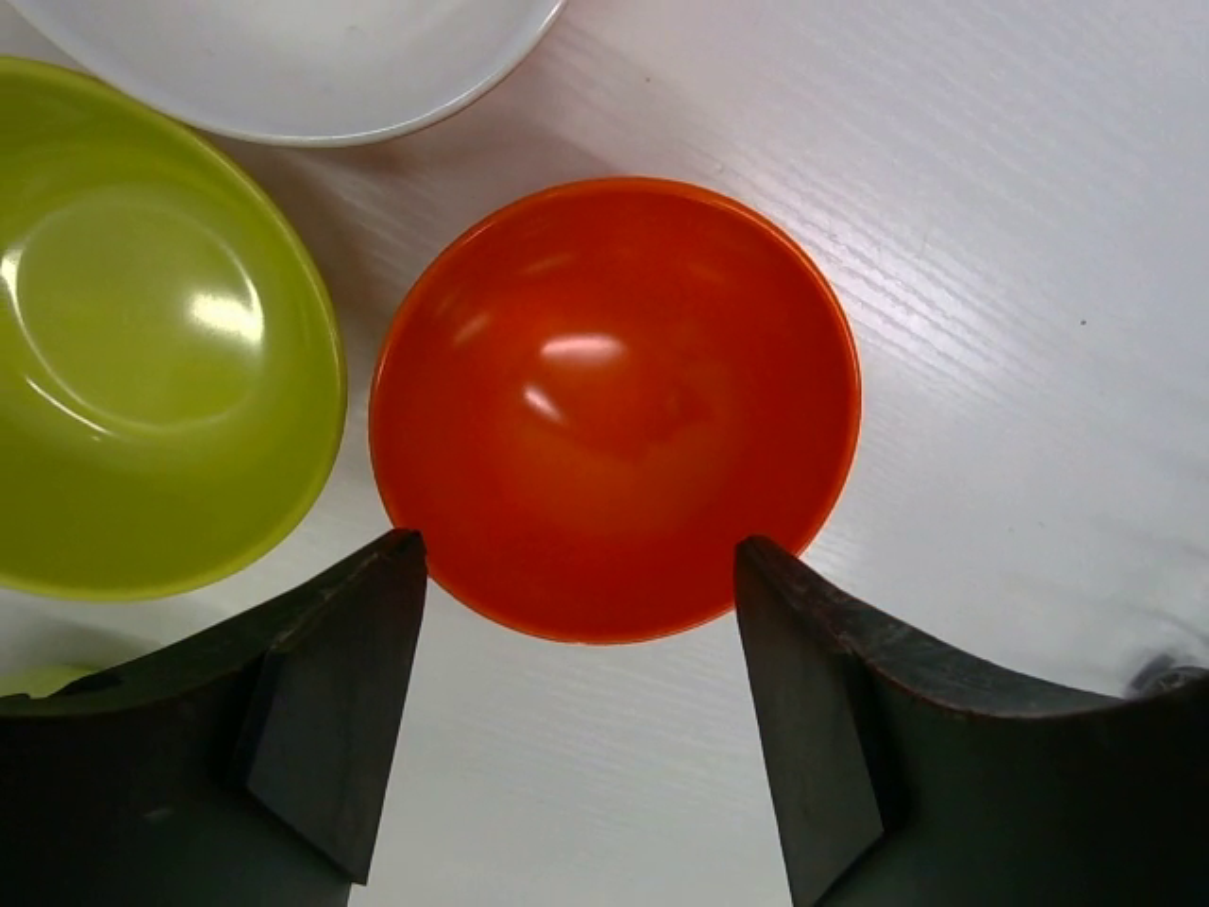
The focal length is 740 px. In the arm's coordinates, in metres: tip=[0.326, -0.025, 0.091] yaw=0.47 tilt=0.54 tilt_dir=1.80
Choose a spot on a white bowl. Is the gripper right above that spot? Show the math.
White bowl: at (257, 70)
Spot straight below the gripper: (556, 443)
Error right in the image ≈ -0.061 m
Error up in the image ≈ 0.090 m
Image right, in the arm's axes = (cos(yaw), sin(yaw)) = (cos(0.47), sin(0.47)) = (0.892, 0.453)
Image up, in the arm's axes = (-sin(yaw), cos(yaw)) = (-0.453, 0.892)
Move = error right * image right + error up * image up = -0.061 * (0.892, 0.453) + 0.090 * (-0.453, 0.892) = (-0.095, 0.053) m
New position = tip + move = (0.326, -0.025) + (-0.095, 0.053) = (0.231, 0.028) m
Length of the move = sqrt((-0.095)^2 + 0.053^2) = 0.109 m
Lined up (within 0.02 m)? 0.109 >= 0.02, so no
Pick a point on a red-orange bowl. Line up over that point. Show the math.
Red-orange bowl: at (614, 395)
Spot straight below the gripper: (556, 443)
Error right in the image ≈ 0.017 m
Error up in the image ≈ 0.013 m
Image right, in the arm's axes = (cos(yaw), sin(yaw)) = (cos(0.47), sin(0.47)) = (0.892, 0.453)
Image up, in the arm's axes = (-sin(yaw), cos(yaw)) = (-0.453, 0.892)
Move = error right * image right + error up * image up = 0.017 * (0.892, 0.453) + 0.013 * (-0.453, 0.892) = (0.009, 0.019) m
New position = tip + move = (0.326, -0.025) + (0.009, 0.019) = (0.335, -0.006) m
Length of the move = sqrt(0.009^2 + 0.019^2) = 0.021 m
Lined up before the move (within 0.02 m)? 0.021 >= 0.02, so no
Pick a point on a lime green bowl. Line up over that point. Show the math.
Lime green bowl: at (174, 363)
Spot straight below the gripper: (556, 443)
Error right in the image ≈ -0.100 m
Error up in the image ≈ 0.024 m
Image right, in the arm's axes = (cos(yaw), sin(yaw)) = (cos(0.47), sin(0.47)) = (0.892, 0.453)
Image up, in the arm's axes = (-sin(yaw), cos(yaw)) = (-0.453, 0.892)
Move = error right * image right + error up * image up = -0.100 * (0.892, 0.453) + 0.024 * (-0.453, 0.892) = (-0.100, -0.024) m
New position = tip + move = (0.326, -0.025) + (-0.100, -0.024) = (0.226, -0.049) m
Length of the move = sqrt((-0.100)^2 + (-0.024)^2) = 0.103 m
Lined up before the move (within 0.02 m)? 0.103 >= 0.02, so no
